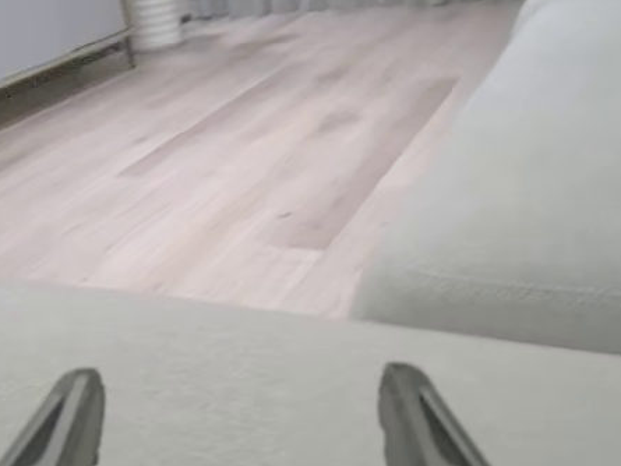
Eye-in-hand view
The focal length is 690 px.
true distance the spot at pixel (145, 321) to the spot at pixel (542, 452) = 253 millimetres
foreground pick, the spot at pixel (451, 166) vs the spot at pixel (309, 440) = the spot at pixel (309, 440)
greater camera distance (the spot at pixel (606, 96), the spot at pixel (154, 55)) = the spot at pixel (154, 55)
